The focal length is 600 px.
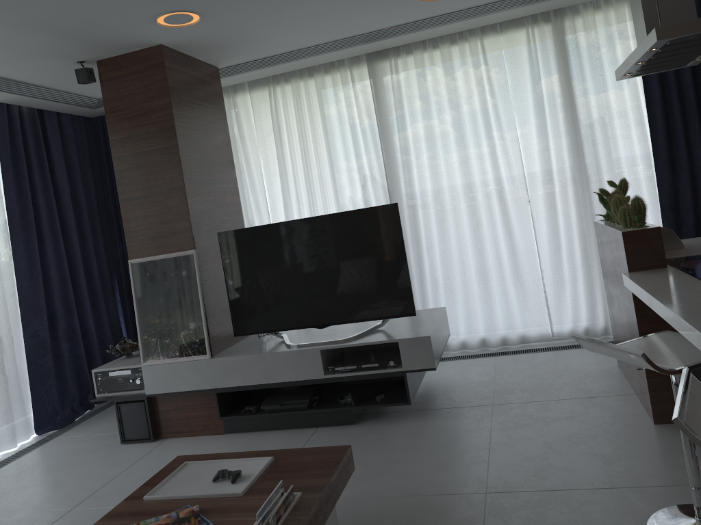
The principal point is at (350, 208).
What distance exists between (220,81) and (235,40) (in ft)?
2.10

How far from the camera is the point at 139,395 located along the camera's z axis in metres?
3.97

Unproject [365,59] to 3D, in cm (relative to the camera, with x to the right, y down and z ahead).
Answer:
(13, -126, 512)

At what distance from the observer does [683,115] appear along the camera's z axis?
4418 mm

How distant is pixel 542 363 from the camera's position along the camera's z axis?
14.1 feet

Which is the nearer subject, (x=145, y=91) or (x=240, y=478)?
(x=240, y=478)

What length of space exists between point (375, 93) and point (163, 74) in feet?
6.01

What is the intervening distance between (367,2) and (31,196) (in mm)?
3130

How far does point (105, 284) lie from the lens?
5529mm

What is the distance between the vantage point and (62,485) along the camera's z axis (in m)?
3.46

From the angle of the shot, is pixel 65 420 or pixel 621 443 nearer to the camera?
pixel 621 443

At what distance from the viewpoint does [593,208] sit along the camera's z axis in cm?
468

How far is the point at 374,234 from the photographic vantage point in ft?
12.3

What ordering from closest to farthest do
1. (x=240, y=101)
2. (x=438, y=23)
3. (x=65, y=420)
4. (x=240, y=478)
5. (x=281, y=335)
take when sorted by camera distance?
(x=240, y=478)
(x=281, y=335)
(x=438, y=23)
(x=65, y=420)
(x=240, y=101)

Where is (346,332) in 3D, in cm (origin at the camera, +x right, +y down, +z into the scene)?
(-2, 81, 396)

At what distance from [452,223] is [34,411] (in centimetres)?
354

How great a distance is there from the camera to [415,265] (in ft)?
16.4

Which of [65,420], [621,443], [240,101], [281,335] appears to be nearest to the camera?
[621,443]

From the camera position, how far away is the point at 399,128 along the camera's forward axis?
496 centimetres

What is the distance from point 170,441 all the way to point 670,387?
297 centimetres

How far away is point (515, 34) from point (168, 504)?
4.05 metres

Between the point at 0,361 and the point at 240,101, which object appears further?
the point at 240,101

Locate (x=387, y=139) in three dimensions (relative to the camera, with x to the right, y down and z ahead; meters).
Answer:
(0.31, -0.57, 5.04)
